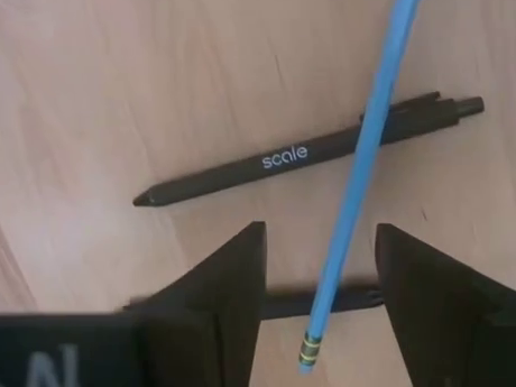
Operator: Turned upside down by a half turn, would the image show the light blue pencil near 365,167 in its right half?
Robot: No
Operator: Tapping the light blue pencil near 365,167 on its right edge sends it which way, toward the centre or away from the centre of the image?
Robot: Toward the centre
